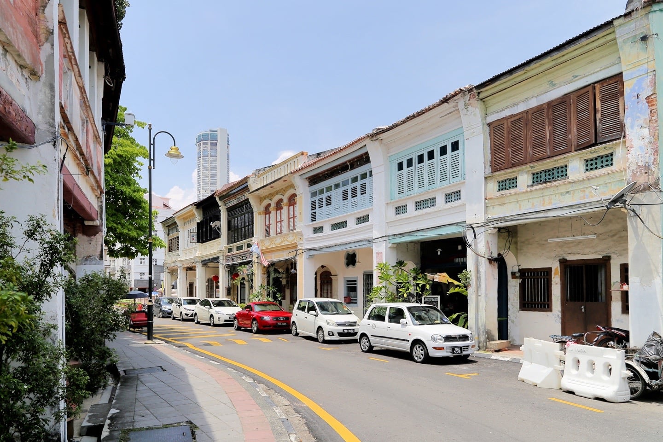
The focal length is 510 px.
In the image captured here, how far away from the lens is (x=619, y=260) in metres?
13.5

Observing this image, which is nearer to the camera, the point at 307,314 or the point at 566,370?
the point at 566,370

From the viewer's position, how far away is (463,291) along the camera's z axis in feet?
52.6

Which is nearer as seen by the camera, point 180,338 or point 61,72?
point 61,72

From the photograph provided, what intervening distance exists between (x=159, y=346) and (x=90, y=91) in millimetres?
10110

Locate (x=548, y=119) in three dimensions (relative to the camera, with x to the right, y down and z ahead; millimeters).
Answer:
(5970, -2805, 14008)

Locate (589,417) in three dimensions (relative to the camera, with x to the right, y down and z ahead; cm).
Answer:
(393, 300, 777)

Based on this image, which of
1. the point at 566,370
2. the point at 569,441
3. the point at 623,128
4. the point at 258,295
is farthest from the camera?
the point at 258,295

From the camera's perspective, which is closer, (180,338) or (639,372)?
(639,372)

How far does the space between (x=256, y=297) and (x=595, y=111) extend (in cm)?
2161

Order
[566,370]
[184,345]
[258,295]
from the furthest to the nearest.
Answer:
[258,295], [184,345], [566,370]

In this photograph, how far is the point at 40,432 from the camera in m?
4.66

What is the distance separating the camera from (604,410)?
27.1 ft

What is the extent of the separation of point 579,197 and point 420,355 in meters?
5.71

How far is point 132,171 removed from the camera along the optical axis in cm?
2431

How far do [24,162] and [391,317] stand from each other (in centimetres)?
1117

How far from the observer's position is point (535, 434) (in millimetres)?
6836

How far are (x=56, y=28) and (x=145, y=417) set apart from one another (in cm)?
571

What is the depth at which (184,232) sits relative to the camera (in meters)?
45.8

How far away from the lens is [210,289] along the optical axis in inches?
1651

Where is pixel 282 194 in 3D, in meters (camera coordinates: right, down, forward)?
(-2.84, -1.52, 29.25)

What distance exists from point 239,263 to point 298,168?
436 inches

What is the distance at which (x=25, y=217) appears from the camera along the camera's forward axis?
5.29 metres
